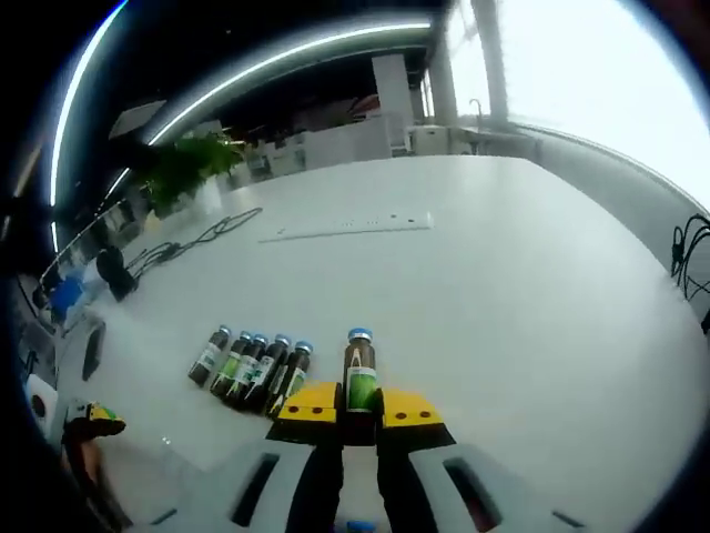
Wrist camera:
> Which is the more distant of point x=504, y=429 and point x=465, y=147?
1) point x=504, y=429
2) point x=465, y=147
2) point x=465, y=147
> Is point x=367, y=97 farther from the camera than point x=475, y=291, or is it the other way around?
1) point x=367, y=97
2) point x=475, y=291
1) point x=367, y=97
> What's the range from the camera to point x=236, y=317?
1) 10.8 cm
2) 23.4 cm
2) 23.4 cm
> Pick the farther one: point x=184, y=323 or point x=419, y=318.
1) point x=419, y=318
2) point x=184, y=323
2) point x=184, y=323
